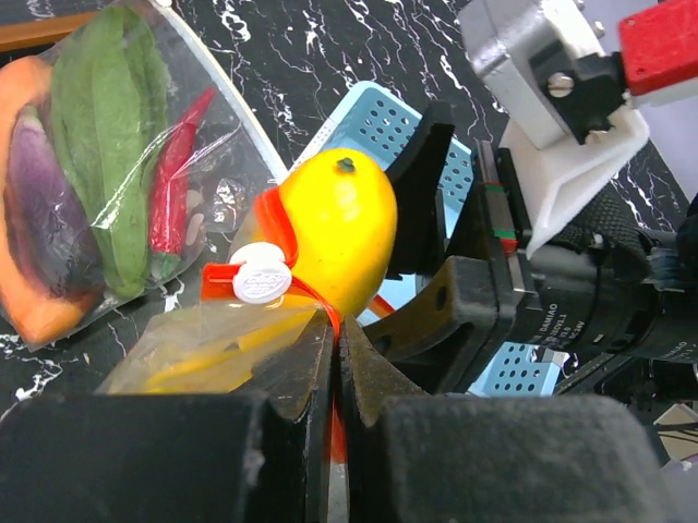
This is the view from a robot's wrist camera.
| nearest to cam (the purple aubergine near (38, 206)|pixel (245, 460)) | Pixel (245, 460) |
